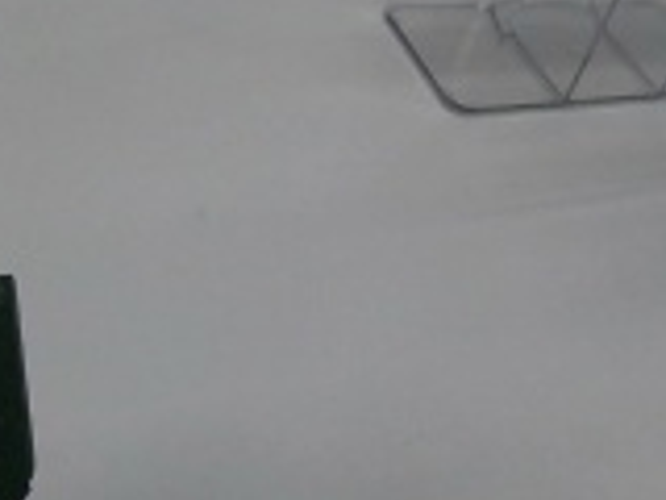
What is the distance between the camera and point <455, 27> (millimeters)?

roughly 281 mm

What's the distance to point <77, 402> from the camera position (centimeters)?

roughly 19.0 cm

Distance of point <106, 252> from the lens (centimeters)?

roughly 22.0 cm

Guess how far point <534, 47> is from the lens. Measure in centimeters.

roughly 28.2 cm

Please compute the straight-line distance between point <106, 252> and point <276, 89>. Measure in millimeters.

roughly 85 mm

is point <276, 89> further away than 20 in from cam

no

